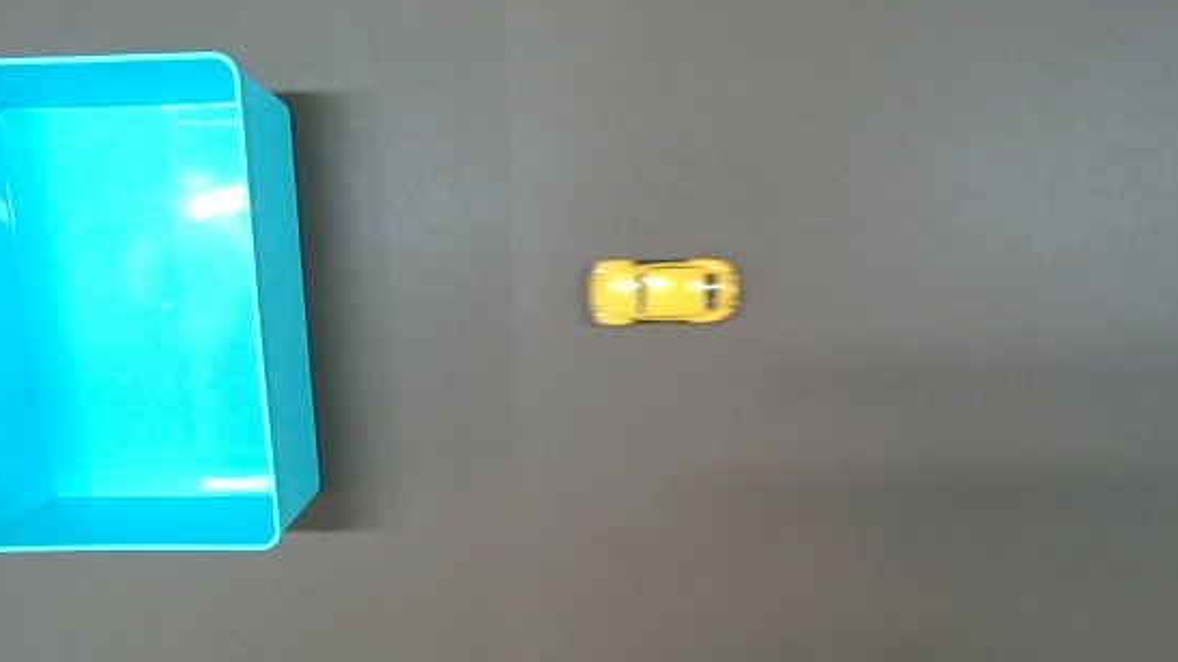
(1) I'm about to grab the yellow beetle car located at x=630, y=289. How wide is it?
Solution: roughly 4.4 centimetres
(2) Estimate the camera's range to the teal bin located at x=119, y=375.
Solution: roughly 64.6 centimetres
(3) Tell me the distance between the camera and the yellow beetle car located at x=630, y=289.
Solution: roughly 60.9 centimetres
